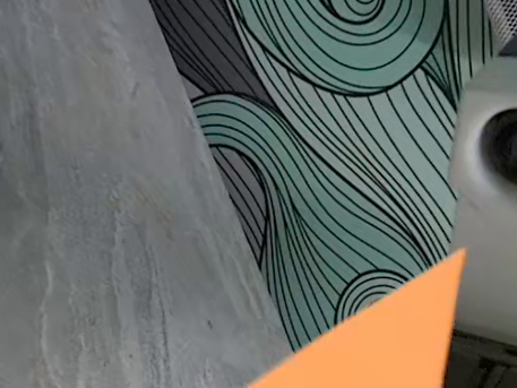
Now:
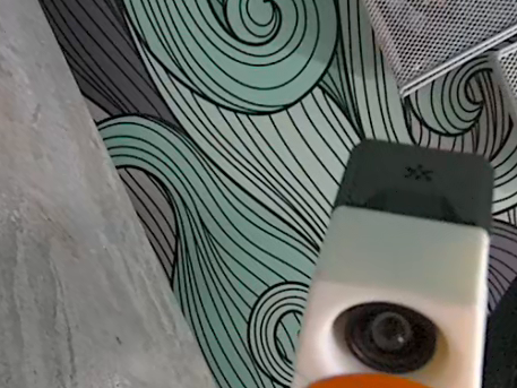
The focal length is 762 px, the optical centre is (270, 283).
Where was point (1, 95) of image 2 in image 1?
[102, 72]
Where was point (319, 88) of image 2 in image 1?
[422, 70]
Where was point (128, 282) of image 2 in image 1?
[219, 264]
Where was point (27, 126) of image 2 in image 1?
[126, 103]
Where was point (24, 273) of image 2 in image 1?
[121, 254]
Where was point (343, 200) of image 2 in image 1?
moved
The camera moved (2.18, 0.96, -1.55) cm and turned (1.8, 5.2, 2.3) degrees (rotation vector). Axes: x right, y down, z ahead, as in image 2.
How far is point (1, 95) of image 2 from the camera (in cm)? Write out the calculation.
Same point in image 1: (102, 72)
Lens distortion: small, but non-square pixels can throw off triangulation
Estimated depth ≈ 60.5 cm
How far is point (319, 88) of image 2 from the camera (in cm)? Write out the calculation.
Same point in image 1: (422, 70)
Lens distortion: small, but non-square pixels can throw off triangulation
Estimated depth ≈ 74.8 cm
